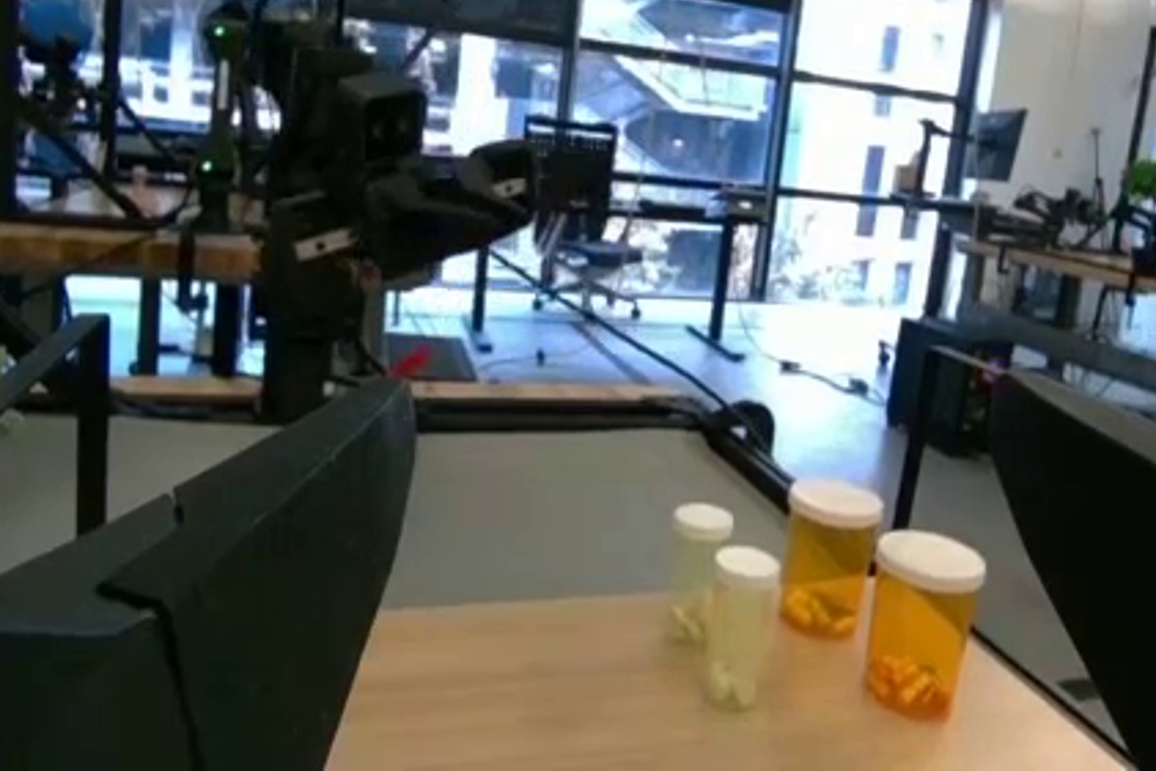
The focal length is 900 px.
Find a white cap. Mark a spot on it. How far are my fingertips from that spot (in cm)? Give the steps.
Where the fingertips would meet: pixel (727, 428), depth ≈ 10.9 cm
White cap: pixel (934, 563), depth ≈ 38.0 cm
Forward = object depth - fingertip depth = 38.0 - 10.9 = 27.1 cm
Right of the fingertips ≈ 11.5 cm
Down from the fingertips ≈ 10.4 cm
Straight-line distance = sqrt(forward^2 + right^2 + down^2) = sqrt(27.1^2 + 11.5^2 + 10.4^2) = 31.2 cm
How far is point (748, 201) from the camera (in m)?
3.933
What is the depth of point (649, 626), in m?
0.425
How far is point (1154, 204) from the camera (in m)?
2.602
